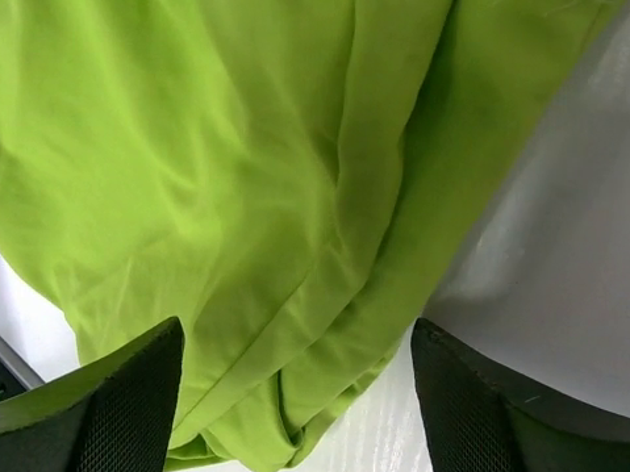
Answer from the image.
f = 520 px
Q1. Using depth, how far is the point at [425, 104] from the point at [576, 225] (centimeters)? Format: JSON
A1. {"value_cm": 4.6}

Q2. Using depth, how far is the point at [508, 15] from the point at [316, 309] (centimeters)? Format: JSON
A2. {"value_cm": 7.6}

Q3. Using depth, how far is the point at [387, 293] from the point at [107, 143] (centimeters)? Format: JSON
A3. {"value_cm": 11.8}

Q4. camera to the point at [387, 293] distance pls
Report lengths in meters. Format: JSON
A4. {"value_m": 0.129}

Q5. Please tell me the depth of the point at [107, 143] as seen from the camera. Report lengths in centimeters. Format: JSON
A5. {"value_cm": 18.4}

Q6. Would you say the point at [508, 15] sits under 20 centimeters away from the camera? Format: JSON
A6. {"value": true}

